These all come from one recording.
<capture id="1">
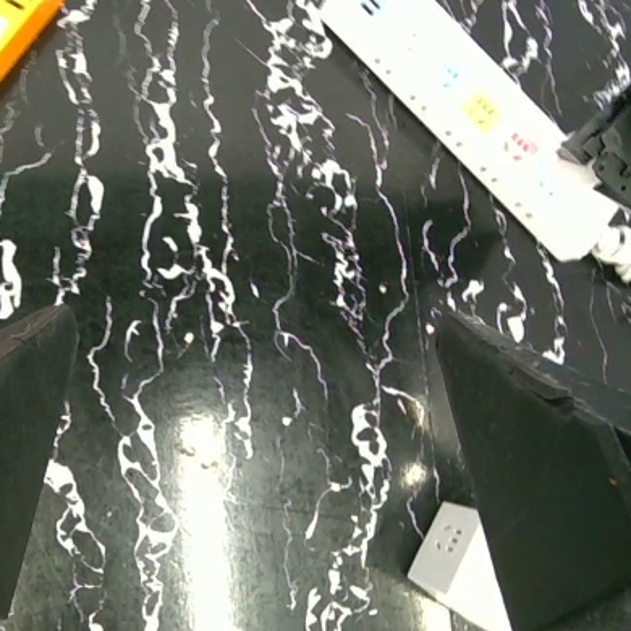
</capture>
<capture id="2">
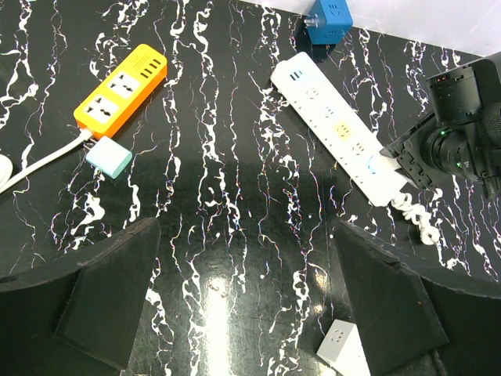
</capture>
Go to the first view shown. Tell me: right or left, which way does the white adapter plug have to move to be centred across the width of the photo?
left
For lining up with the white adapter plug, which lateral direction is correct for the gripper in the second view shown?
right
